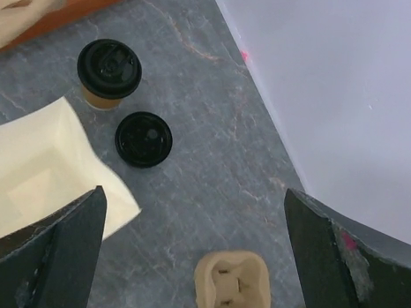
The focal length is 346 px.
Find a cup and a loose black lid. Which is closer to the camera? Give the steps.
Cup: at (108, 70), depth ~ 47.1 cm
Loose black lid: at (144, 140), depth ~ 56.0 cm
Comparison: 47.1 < 56.0
Closer: cup
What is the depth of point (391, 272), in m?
0.070
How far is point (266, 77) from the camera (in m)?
0.687
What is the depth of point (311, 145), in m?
0.647
